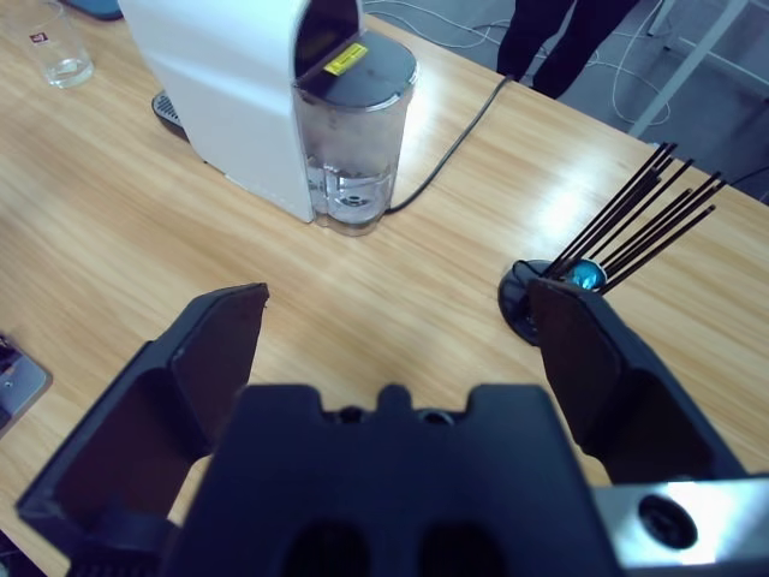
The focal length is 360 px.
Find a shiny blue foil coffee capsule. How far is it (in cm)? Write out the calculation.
Position in the image: (585, 273)
Endpoints: (571, 268), (605, 281)
Apparent size = √((605 - 571)² + (281 - 268)²) = 36 px
Actual size ≈ 3.0 cm
Depth = focal length × actual size / apparent size = 360 × 3.0 / 36 = 30.0 cm
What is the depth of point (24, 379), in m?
0.309
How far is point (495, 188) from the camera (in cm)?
47.4
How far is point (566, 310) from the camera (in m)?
0.099
